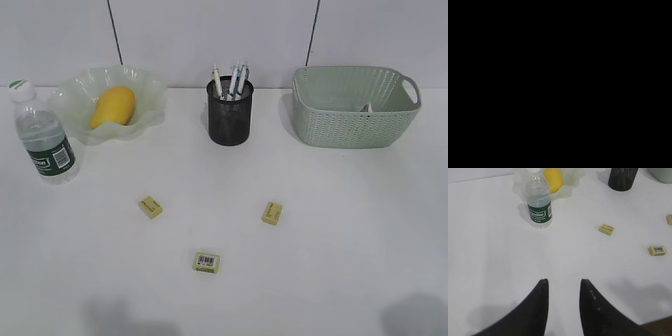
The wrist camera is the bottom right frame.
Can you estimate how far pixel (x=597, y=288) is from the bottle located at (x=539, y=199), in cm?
The distance is about 23.5 centimetres.
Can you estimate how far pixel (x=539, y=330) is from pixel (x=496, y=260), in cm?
The distance is about 35.5 centimetres.
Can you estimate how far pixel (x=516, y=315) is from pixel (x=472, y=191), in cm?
The distance is about 60.0 centimetres.
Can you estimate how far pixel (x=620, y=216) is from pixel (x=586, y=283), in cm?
The distance is about 42.3 centimetres.
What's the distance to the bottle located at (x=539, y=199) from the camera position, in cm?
That's 39.3 centimetres.
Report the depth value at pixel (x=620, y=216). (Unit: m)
Maybe 0.488 metres.
